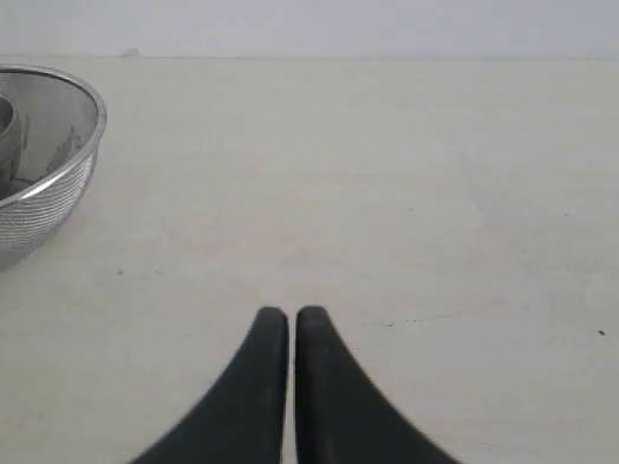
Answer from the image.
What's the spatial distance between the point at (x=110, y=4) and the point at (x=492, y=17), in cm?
40.2
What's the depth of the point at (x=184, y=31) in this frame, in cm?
62.3
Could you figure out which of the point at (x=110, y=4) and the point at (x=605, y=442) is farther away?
point at (x=110, y=4)
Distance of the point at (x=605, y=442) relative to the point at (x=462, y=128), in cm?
29.4
